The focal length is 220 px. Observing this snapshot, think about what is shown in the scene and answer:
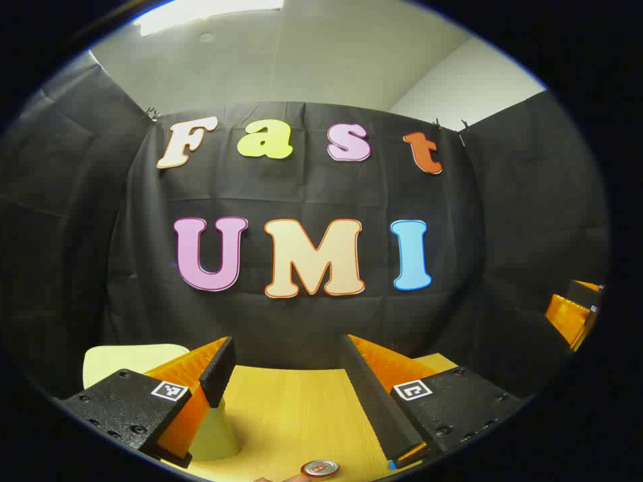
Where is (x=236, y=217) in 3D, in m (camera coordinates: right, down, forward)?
(-0.286, -0.093, 0.674)

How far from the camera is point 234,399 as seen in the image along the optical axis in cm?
39.5

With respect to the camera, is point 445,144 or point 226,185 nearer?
point 226,185

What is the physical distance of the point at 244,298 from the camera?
2.111 feet

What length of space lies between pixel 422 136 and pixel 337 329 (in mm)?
1039

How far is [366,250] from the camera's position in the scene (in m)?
0.714

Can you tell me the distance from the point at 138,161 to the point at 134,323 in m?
0.830

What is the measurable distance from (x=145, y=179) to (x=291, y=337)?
0.943 meters

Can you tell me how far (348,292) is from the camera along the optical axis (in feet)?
2.272

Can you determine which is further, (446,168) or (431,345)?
(446,168)

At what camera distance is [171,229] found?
63.3cm

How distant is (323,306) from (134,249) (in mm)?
781

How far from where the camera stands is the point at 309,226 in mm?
708

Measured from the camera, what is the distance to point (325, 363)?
667 mm

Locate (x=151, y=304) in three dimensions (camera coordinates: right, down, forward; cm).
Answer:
(-64.1, 28.2, 58.5)

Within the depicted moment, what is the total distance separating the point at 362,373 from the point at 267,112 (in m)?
1.057

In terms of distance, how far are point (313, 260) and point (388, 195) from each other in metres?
0.396

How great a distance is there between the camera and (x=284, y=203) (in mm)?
714

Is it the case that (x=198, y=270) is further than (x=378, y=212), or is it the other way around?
(x=378, y=212)

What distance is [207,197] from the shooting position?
0.671 m

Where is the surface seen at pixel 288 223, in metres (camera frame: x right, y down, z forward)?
(-0.109, -0.065, 0.695)
